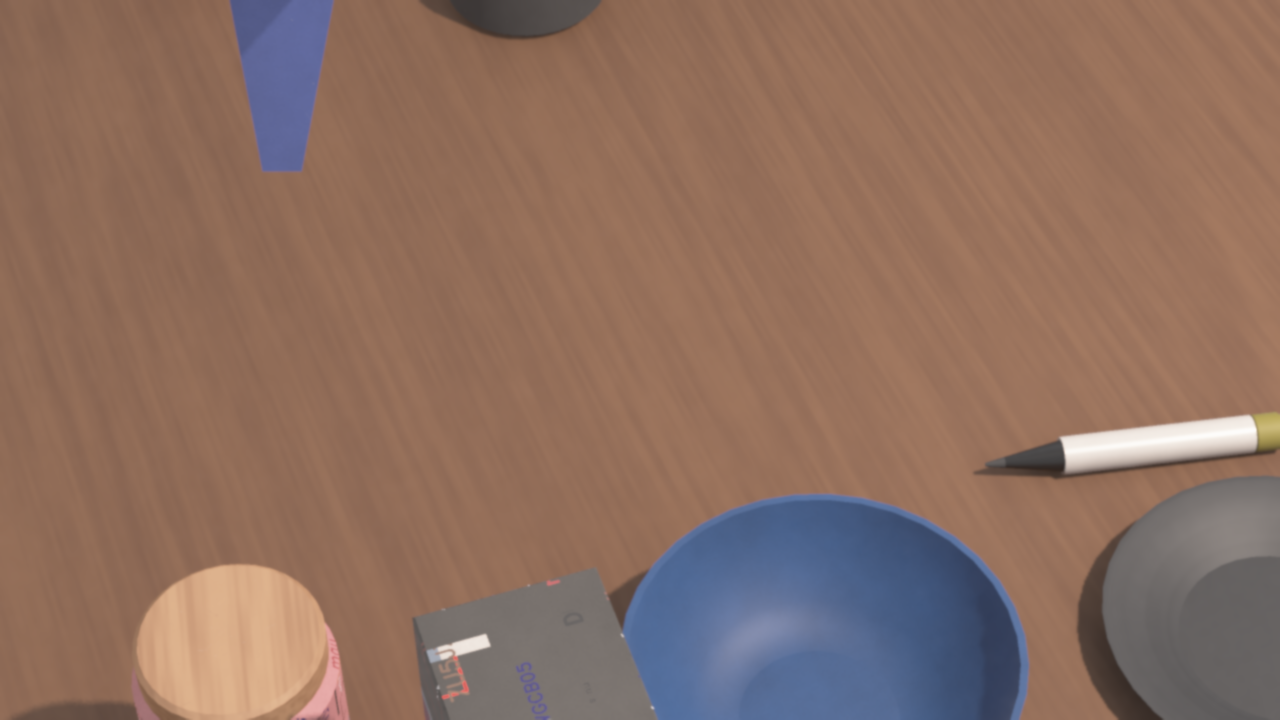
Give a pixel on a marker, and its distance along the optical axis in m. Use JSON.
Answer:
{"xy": [1150, 445], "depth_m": 1.099}

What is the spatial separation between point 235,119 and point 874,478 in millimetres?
361

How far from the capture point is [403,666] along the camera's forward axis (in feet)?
3.435

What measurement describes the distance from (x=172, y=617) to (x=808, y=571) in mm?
262

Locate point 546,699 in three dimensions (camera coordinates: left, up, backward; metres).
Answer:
(0.029, -0.106, -0.831)

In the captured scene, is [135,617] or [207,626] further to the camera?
[135,617]

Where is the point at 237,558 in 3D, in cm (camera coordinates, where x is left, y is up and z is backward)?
(16.4, -8.1, -108.3)

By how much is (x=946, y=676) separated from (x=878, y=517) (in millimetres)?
67

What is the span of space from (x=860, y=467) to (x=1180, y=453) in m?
0.132

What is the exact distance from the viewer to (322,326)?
3.826 ft

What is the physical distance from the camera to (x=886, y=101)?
4.122ft

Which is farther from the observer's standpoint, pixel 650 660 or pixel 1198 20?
pixel 1198 20

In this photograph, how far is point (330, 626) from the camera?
1.060m

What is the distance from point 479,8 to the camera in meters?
1.279

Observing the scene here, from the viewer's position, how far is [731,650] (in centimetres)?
104.1

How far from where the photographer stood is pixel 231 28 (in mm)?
1295

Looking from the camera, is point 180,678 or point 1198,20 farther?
point 1198,20

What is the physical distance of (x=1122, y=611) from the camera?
104.3 cm
